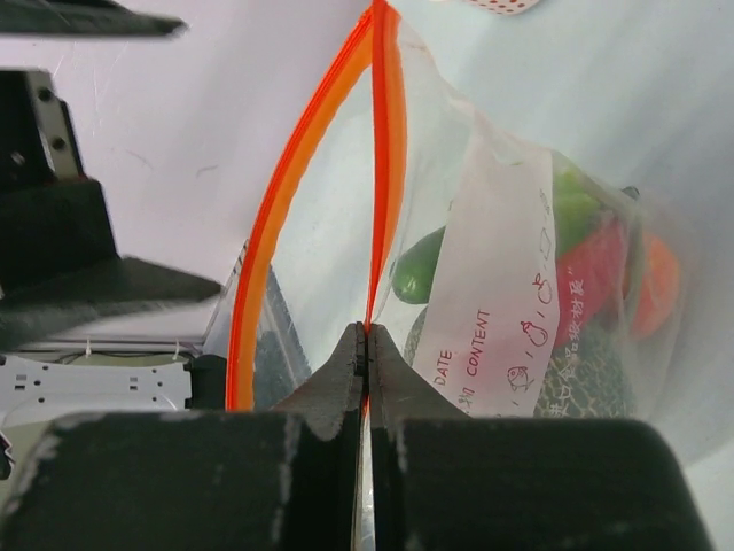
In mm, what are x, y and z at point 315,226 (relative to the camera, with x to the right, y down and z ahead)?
(-83, -76, 659)

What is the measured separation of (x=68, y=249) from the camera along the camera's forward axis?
0.213m

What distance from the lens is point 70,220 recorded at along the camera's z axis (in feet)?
0.697

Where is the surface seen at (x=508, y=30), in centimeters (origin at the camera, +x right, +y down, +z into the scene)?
(13.0, -23.7, 42.5)

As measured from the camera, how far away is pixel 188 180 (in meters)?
0.711

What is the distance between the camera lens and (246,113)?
67.2cm

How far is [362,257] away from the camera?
0.559 m

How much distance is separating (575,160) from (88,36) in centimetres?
32.7

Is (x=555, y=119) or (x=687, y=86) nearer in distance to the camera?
(x=687, y=86)

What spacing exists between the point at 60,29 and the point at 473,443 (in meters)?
0.215

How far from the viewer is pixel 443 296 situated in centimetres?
18.4

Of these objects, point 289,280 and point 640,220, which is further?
point 289,280

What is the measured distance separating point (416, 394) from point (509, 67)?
1.365 ft

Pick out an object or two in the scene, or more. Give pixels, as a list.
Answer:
- zipper [389,172]

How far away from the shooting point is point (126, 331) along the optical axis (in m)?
0.898

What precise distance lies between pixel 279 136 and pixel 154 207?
23.3 cm

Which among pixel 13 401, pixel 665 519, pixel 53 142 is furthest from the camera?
pixel 13 401

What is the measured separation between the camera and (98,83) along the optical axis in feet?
1.884
